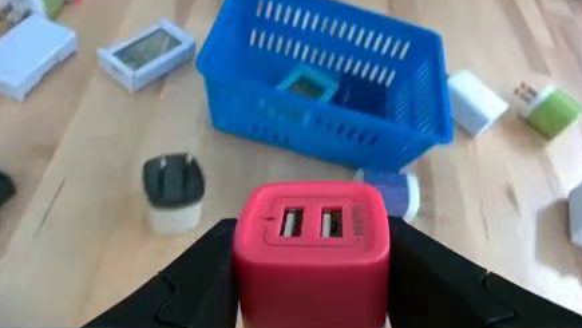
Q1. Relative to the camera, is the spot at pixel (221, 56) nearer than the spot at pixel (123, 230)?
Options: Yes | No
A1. No

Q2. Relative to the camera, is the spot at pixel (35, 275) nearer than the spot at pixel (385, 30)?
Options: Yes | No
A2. Yes

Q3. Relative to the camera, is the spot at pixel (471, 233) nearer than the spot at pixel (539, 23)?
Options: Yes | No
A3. Yes

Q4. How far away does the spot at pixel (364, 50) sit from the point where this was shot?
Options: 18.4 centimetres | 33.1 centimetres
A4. 33.1 centimetres

